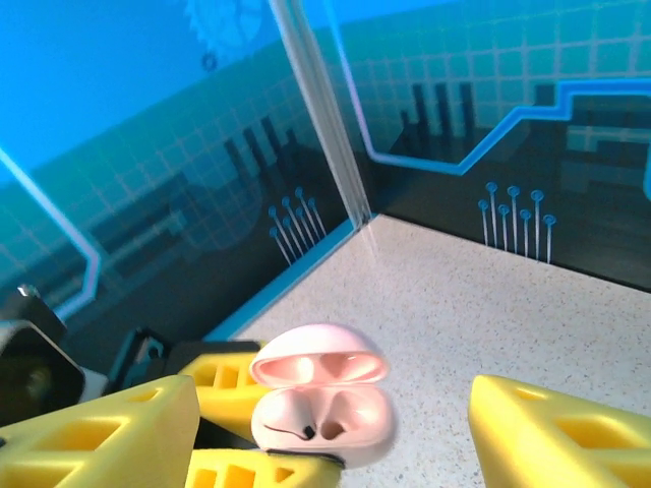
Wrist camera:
<question>The gripper should back off from the earbud; which way should it move sideways?</question>
<answer>right</answer>
<question>the move from the pink case at column 323, row 368 to the earbud at column 288, row 411 in camera left/right, up/down, forward/back? [millimetres] Use signs: + is right and up and forward.</question>
<answer>-12, -12, -6</answer>
